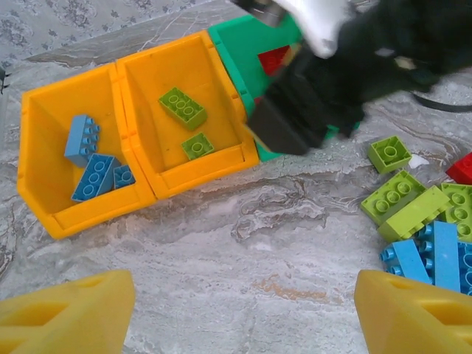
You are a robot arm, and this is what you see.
Query: Is it accurate to tell a viewer of this photo that the blue lego at 82,139 sits on the left side of the blue brick at 400,257?
Result: yes
Query: Would rotating the camera to the right push the blue lego at 82,139 further from the centre of view?
Result: yes
